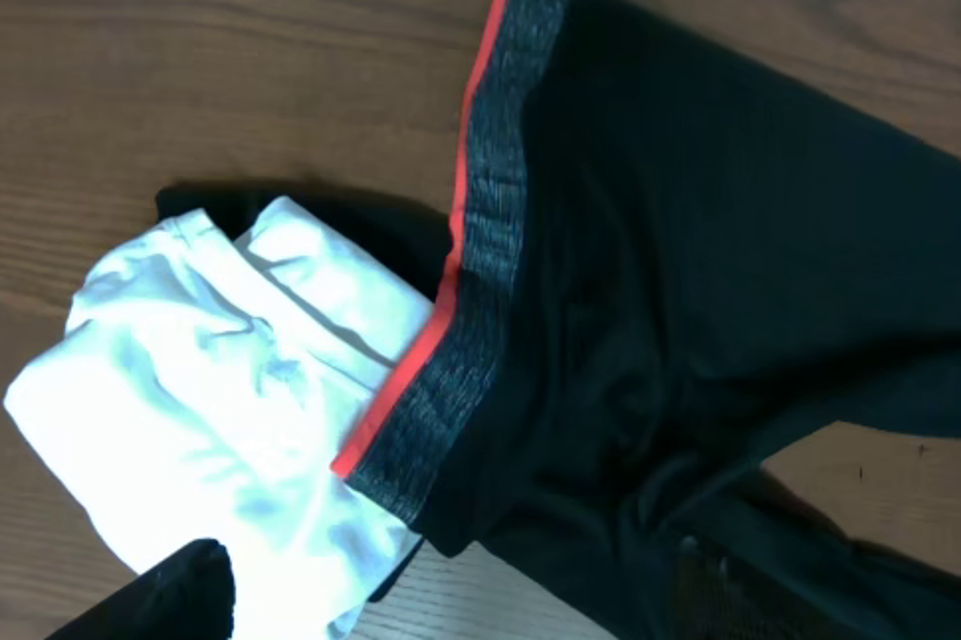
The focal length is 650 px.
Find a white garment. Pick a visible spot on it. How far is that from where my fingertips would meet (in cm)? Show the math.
Where the fingertips would meet: at (445, 571), depth: about 9.5 cm
White garment: at (191, 405), depth: about 32.5 cm
Forward = object depth - fingertip depth = 32.5 - 9.5 = 23.0 cm
Right of the fingertips: about -13.1 cm
Down from the fingertips: about -0.2 cm
Distance = sqrt(forward^2 + right^2 + down^2) = sqrt(23.0^2 + (-13.1)^2 + (-0.2)^2) = 26.5 cm
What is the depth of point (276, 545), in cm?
30.9
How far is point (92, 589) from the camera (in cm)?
40.1
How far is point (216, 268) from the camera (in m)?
0.336
